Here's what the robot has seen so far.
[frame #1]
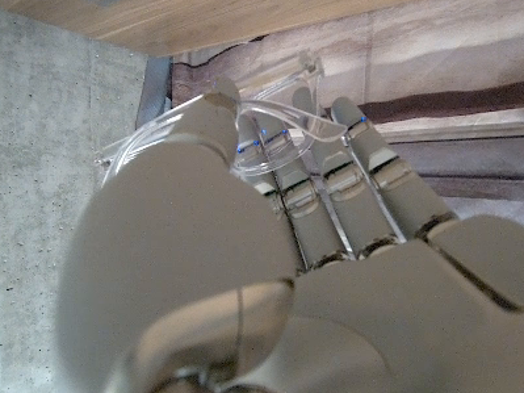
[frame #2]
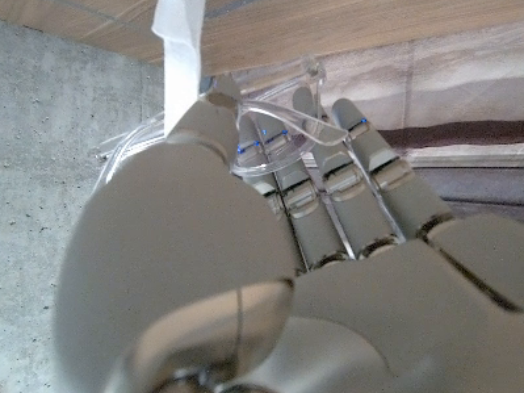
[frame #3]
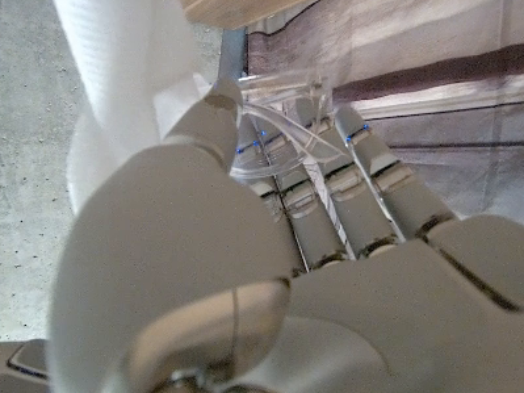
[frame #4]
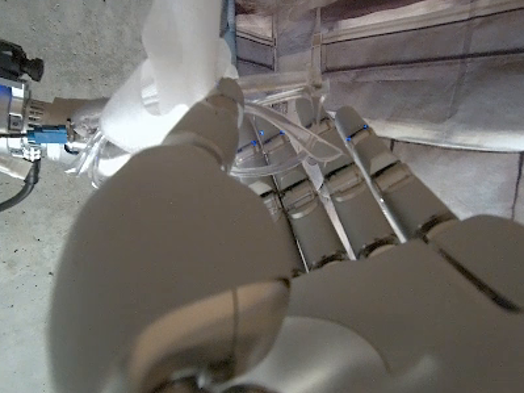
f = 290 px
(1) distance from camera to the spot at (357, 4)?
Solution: 52.9 cm
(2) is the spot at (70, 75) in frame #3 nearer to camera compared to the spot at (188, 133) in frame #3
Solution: nope
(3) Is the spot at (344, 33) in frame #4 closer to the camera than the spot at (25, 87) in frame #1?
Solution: yep
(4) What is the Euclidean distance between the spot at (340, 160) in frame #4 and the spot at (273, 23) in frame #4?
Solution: 74.7 cm
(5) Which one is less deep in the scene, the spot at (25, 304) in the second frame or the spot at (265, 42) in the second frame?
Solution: the spot at (265, 42) in the second frame
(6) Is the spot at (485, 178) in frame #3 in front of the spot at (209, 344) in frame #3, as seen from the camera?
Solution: nope
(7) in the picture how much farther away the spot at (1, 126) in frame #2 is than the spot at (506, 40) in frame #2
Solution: 23.2 cm
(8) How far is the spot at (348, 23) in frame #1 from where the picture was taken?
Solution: 51.2 cm
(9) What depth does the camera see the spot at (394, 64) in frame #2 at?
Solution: 52.7 cm
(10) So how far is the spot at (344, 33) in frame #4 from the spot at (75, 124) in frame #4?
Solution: 50.3 cm
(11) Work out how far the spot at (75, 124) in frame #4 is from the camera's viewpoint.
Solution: 26.8 cm
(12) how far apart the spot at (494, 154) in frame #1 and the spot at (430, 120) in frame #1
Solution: 9.6 cm
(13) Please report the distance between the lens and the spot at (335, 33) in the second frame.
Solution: 51.1 cm
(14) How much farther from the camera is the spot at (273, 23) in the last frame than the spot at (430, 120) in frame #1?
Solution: 32.9 cm
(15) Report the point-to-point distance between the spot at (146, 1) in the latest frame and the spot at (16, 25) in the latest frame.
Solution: 27.1 cm
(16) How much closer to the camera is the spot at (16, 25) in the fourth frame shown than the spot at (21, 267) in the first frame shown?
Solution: 12.2 cm
